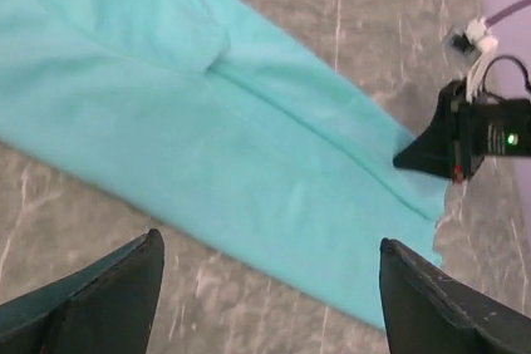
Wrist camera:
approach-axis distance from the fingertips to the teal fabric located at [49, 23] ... 246 mm
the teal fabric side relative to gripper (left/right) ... left
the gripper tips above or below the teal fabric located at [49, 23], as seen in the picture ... below
